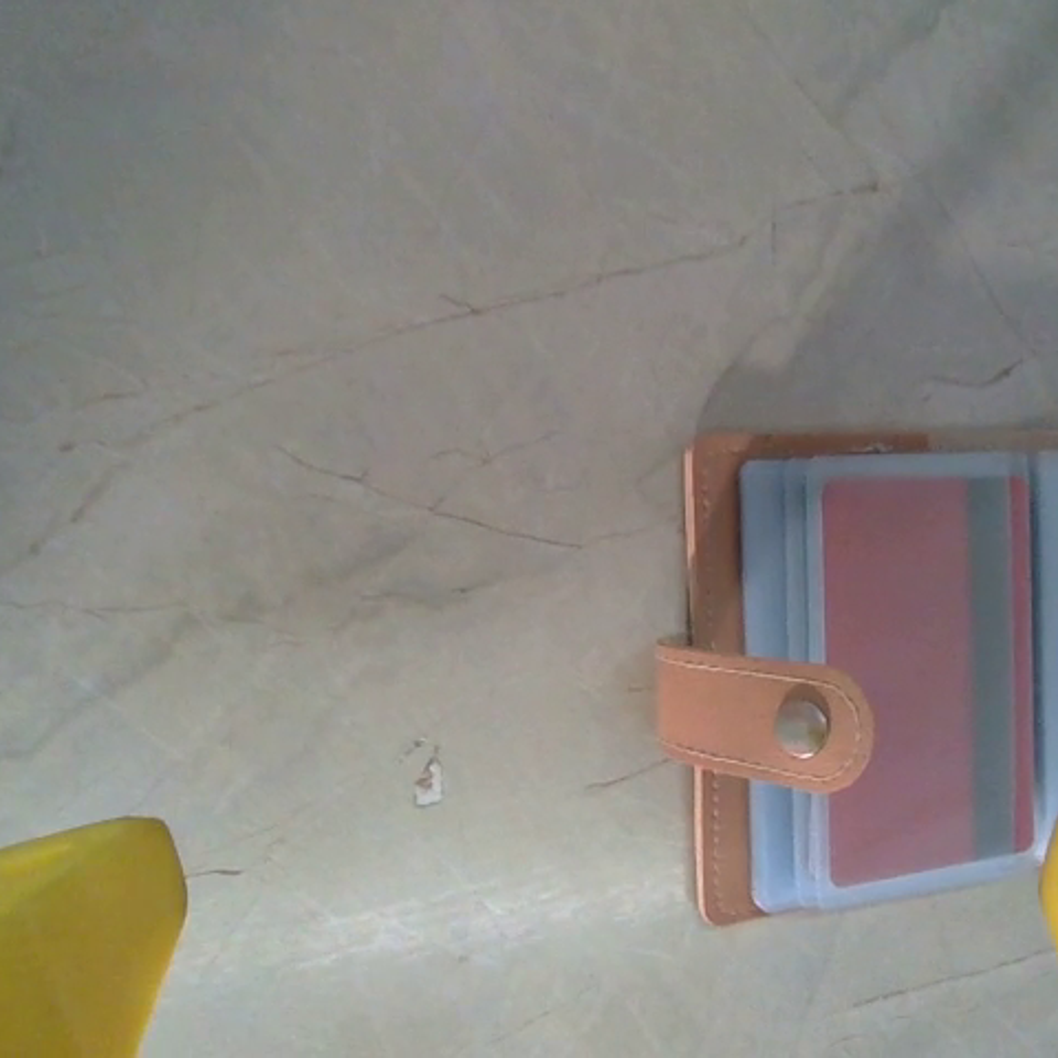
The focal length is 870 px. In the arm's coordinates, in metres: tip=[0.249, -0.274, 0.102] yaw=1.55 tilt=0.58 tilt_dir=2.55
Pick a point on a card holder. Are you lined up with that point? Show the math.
Card holder: at (990, 664)
Where the gripper would land: (468, 720)
Offset right in the picture ≈ 0.114 m
Offset up in the picture ≈ 0.007 m
Picture right, in the arm's axes = (cos(yaw), sin(yaw)) = (cos(1.55), sin(1.55)) = (0.021, 1.000)
Picture up, in the arm's axes = (-sin(yaw), cos(yaw)) = (-1.000, 0.021)
Move = offset right × picture right + offset up × picture up = 0.114 × (0.021, 1.000) + 0.007 × (-1.000, 0.021) = (-0.005, 0.114) m
Target = tip + move = (0.249, -0.274) + (-0.005, 0.114) = (0.244, -0.160) m
Length of the move = √((-0.005)² + 0.114²) = 0.114 m
Lined up (within 0.02 m)? 0.114 ≥ 0.02, so no
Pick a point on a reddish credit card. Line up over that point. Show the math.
Reddish credit card: at (911, 675)
Where the gripper would land: (468, 720)
Offset right in the picture ≈ 0.094 m
Offset up in the picture ≈ 0.006 m
Picture right, in the arm's axes = (cos(yaw), sin(yaw)) = (cos(1.55), sin(1.55)) = (0.021, 1.000)
Picture up, in the arm's axes = (-sin(yaw), cos(yaw)) = (-1.000, 0.021)
Move = offset right × picture right + offset up × picture up = 0.094 × (0.021, 1.000) + 0.006 × (-1.000, 0.021) = (-0.004, 0.094) m
Target = tip + move = (0.249, -0.274) + (-0.004, 0.094) = (0.245, -0.180) m
Length of the move = √((-0.004)² + 0.094²) = 0.094 m
Already lined up (within 0.02 m)? 0.094 ≥ 0.02, so no
